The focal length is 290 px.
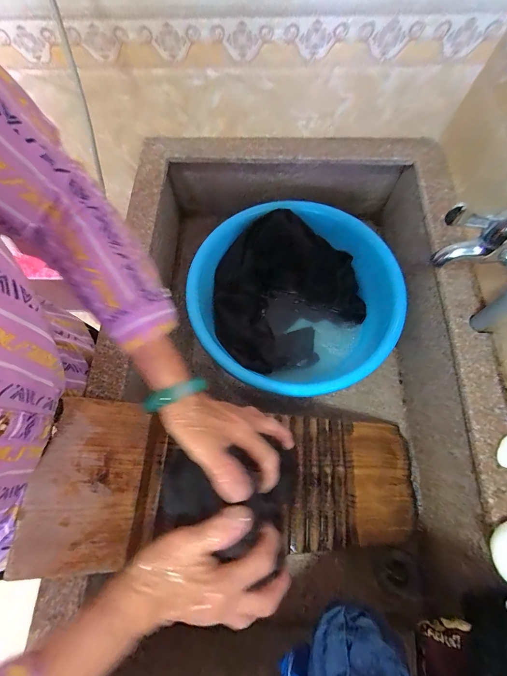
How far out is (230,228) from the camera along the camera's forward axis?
50.6 cm

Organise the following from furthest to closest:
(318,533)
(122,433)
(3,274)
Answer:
(318,533), (122,433), (3,274)

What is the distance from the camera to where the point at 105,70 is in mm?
429

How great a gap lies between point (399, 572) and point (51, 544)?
46.7cm

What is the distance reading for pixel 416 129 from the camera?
0.50m

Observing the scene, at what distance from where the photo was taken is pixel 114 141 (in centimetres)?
52.0

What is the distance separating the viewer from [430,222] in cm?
44.9

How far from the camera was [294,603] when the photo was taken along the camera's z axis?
1.370 feet

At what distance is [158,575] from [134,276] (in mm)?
243

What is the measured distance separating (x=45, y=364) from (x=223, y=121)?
49.9 centimetres

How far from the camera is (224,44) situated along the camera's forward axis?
1.326 feet

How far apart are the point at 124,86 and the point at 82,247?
14.78 inches

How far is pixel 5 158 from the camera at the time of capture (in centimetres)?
18.2

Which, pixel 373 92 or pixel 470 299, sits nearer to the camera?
pixel 470 299

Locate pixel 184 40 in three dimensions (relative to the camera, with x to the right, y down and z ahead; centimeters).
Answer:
(-9.3, -40.3, 39.5)

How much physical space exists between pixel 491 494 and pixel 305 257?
0.43 meters

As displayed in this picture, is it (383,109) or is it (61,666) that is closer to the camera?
(61,666)

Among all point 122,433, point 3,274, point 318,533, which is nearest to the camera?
point 3,274

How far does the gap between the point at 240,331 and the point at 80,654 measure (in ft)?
1.34

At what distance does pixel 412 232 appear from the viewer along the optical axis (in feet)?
1.86

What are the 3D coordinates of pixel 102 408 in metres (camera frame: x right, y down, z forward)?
(-0.179, 0.084, 0.346)

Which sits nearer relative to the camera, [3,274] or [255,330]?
[3,274]

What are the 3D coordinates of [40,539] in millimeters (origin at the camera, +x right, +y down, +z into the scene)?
(-211, 200, 290)
